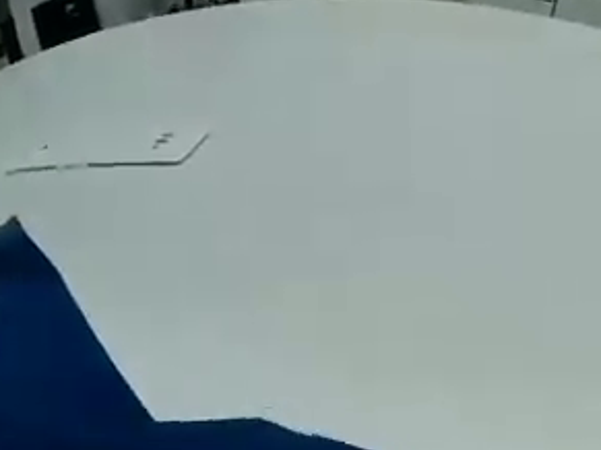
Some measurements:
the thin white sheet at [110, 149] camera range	41.1 centimetres
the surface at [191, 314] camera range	23.2 centimetres
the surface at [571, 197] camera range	26.2 centimetres
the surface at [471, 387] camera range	17.2 centimetres
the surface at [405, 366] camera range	18.7 centimetres
